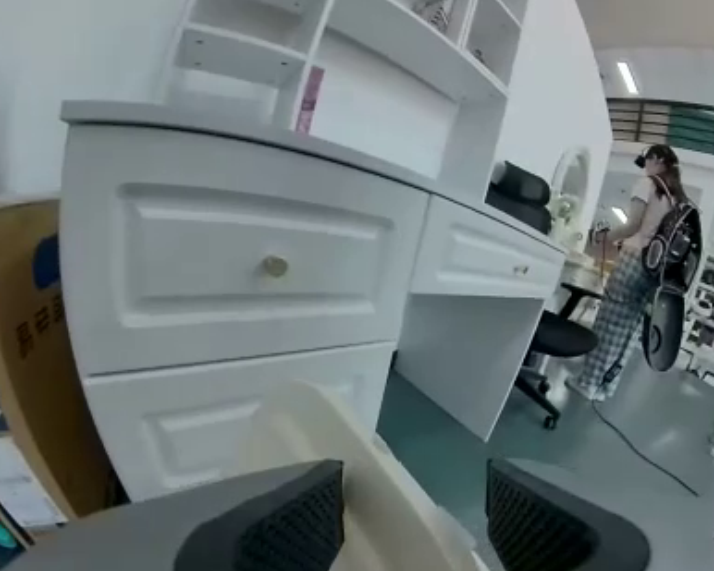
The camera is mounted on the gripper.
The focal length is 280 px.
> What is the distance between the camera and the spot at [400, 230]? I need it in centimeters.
Approx. 36.6cm.
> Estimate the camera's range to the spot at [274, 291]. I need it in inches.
Approx. 12.1in.
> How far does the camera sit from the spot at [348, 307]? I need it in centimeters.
Approx. 36.4cm.
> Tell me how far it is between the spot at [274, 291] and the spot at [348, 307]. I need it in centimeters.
Approx. 9.9cm.
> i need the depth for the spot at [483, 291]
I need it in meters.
Approx. 0.511m.
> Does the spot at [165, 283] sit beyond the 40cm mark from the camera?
No.
